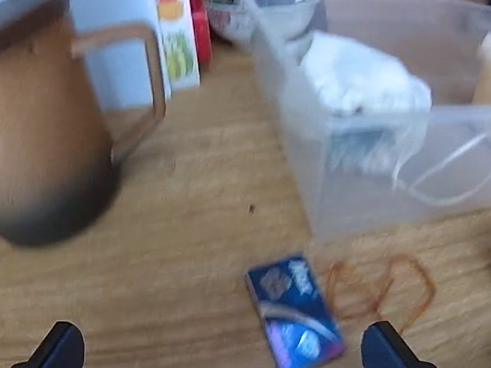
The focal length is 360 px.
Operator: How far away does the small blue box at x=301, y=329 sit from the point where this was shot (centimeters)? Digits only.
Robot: 13.2
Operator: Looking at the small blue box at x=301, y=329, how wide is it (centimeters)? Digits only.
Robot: 2.7
